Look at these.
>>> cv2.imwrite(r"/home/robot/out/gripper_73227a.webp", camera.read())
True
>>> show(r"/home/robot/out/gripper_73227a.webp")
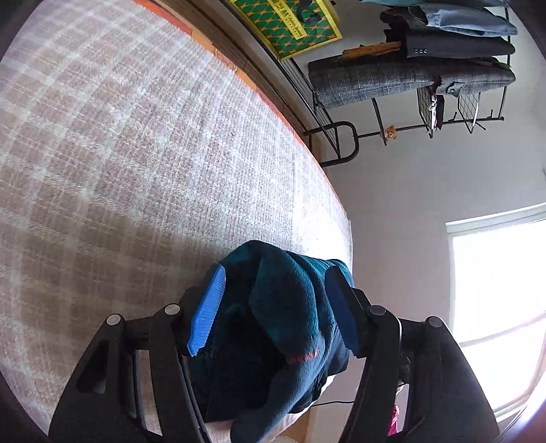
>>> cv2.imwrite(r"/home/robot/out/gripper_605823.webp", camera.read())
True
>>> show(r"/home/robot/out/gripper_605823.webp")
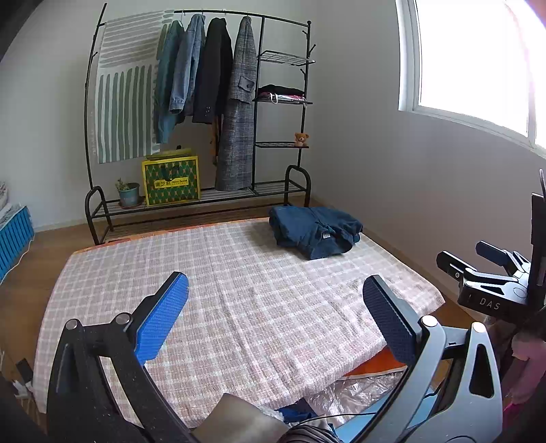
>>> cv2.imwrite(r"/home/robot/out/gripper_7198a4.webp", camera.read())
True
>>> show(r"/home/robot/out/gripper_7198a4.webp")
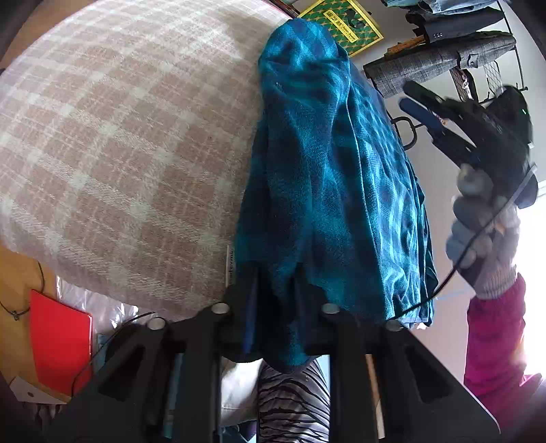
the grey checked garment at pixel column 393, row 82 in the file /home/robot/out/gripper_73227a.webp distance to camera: 57.2 cm.
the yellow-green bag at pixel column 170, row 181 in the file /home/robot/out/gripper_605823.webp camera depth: 106.5 cm.
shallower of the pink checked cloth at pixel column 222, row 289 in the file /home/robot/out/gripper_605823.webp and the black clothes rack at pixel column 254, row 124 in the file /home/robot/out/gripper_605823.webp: The pink checked cloth.
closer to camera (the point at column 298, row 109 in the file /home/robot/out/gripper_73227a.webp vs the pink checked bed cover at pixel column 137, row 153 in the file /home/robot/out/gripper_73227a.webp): The pink checked bed cover at pixel column 137, row 153 in the file /home/robot/out/gripper_73227a.webp.
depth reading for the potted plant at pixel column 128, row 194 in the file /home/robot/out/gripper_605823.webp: 99.1 cm.
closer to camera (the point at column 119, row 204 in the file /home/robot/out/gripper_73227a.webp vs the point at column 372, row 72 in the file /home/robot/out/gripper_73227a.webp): The point at column 119, row 204 in the file /home/robot/out/gripper_73227a.webp.
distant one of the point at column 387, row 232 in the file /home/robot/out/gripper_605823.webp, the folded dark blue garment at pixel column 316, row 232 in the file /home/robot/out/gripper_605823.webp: The point at column 387, row 232 in the file /home/robot/out/gripper_605823.webp.
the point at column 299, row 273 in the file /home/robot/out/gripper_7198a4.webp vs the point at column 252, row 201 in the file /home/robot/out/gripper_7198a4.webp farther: The point at column 252, row 201 in the file /home/robot/out/gripper_7198a4.webp.
